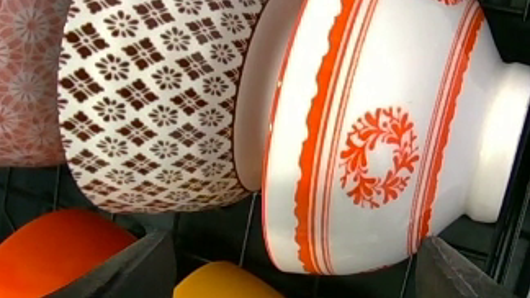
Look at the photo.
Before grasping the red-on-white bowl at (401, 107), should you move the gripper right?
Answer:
yes
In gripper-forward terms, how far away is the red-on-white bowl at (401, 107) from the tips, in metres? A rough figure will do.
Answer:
about 0.04 m
